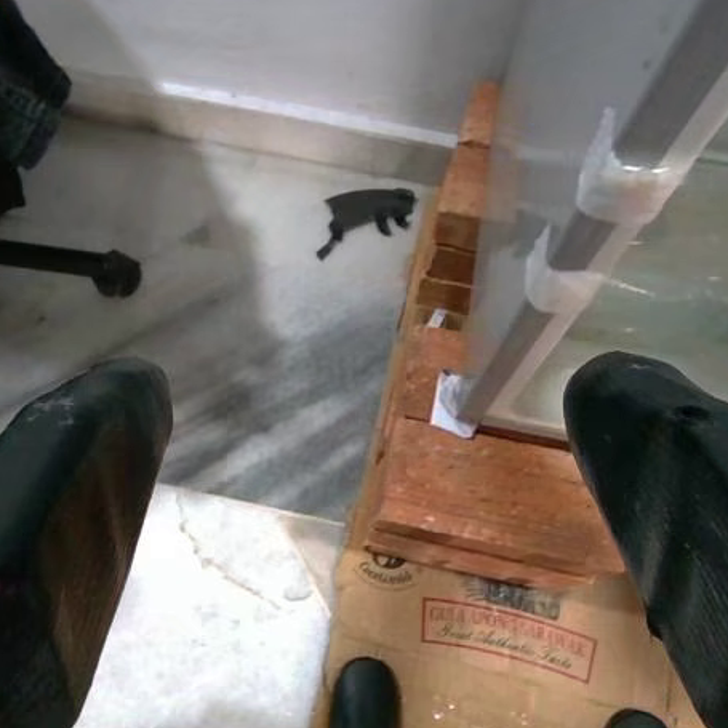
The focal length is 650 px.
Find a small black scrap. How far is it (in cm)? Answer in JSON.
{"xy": [367, 215], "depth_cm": 86.6}
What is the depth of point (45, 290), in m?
0.843
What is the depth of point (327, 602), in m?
0.682
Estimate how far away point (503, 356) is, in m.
0.397
